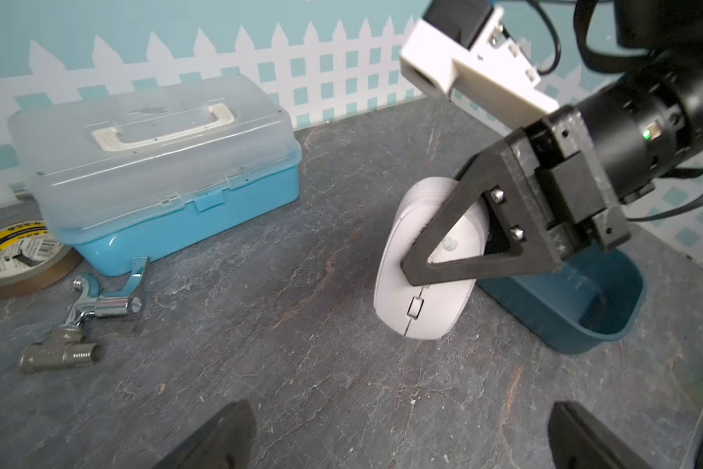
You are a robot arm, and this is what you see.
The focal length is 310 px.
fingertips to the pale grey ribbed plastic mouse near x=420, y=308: 4.0 inches.
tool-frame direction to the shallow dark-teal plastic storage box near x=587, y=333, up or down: Down.
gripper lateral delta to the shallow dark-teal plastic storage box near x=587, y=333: 7.8 inches to the right.
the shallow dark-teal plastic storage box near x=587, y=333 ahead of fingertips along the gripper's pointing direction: 7.3 inches.
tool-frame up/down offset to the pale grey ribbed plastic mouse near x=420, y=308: 1.3 inches down.
